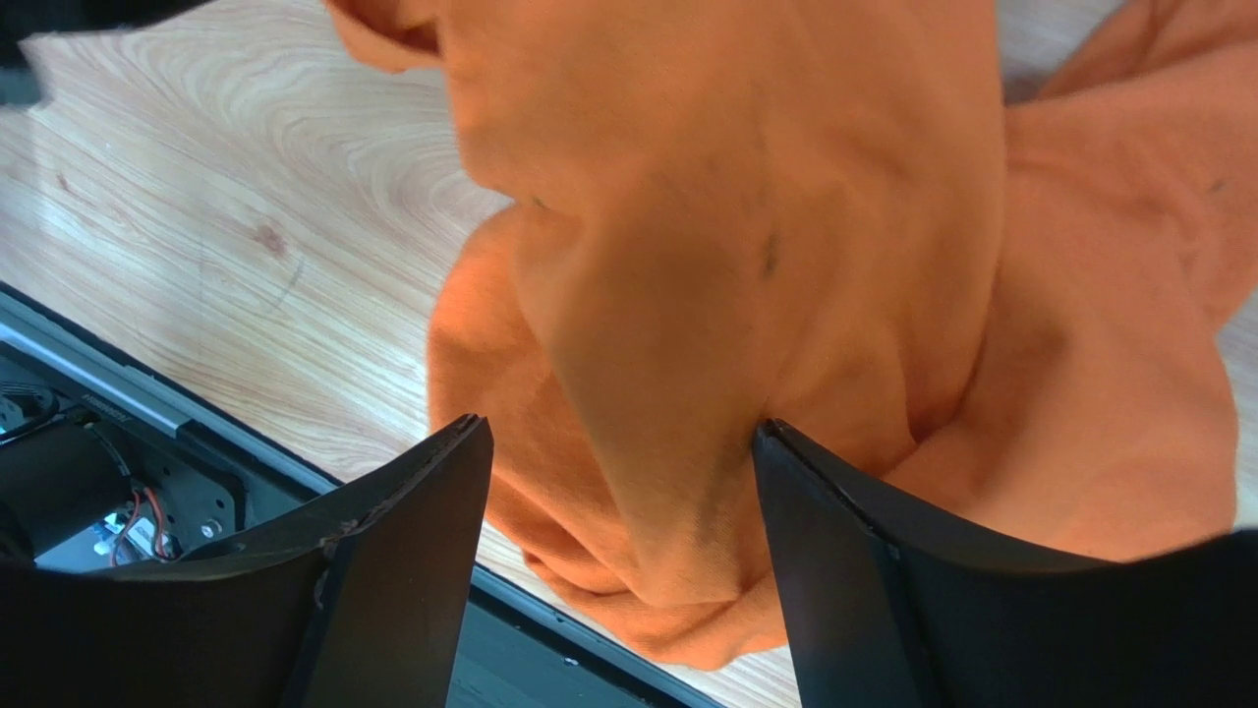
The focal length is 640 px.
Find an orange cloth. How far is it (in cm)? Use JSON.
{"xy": [880, 259], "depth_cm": 14.0}
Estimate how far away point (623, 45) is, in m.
0.134
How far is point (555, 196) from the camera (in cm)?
14.6
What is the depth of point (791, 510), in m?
0.115
